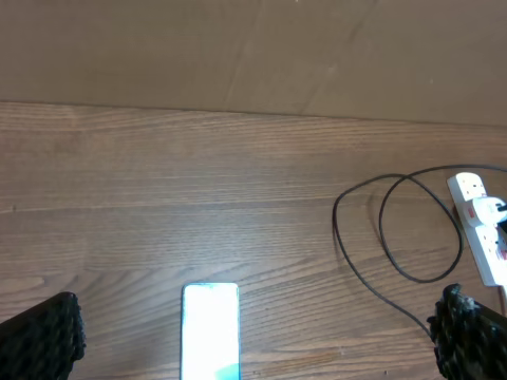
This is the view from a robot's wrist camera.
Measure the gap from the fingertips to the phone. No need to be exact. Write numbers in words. Thirty-nine centimetres
